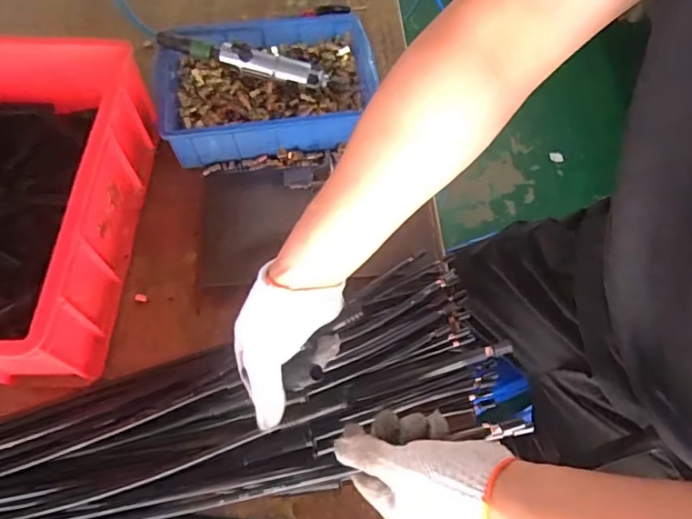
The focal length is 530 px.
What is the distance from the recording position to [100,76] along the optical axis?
71.1cm

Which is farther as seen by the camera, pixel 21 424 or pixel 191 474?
pixel 21 424

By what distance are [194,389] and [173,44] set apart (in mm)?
493

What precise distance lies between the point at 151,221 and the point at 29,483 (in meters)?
0.330

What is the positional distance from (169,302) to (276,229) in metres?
0.156

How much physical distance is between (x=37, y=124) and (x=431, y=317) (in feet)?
1.957

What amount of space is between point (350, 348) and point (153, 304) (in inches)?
10.14

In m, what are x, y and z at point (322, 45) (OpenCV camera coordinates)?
(-0.035, -0.327, 0.798)

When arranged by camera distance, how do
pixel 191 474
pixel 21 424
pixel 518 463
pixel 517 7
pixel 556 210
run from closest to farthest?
pixel 517 7, pixel 518 463, pixel 191 474, pixel 21 424, pixel 556 210

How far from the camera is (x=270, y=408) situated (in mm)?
460

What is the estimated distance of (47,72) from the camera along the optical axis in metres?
0.711

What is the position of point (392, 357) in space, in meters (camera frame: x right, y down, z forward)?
(0.053, 0.109, 0.591)

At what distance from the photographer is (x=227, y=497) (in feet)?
1.642

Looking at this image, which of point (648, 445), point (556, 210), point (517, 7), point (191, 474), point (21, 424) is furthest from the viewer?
point (556, 210)

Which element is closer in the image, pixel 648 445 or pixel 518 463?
pixel 518 463

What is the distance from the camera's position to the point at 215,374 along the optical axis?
22.54 inches

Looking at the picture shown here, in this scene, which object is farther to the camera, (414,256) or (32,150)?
(32,150)

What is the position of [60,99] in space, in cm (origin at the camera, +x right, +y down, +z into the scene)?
(-39.1, -22.2, 74.7)

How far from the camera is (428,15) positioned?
1948 millimetres

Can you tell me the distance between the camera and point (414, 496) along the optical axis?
408 mm

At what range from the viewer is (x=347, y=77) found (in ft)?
2.569

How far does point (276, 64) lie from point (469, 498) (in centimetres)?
60.5

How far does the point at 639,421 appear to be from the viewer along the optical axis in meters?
0.469
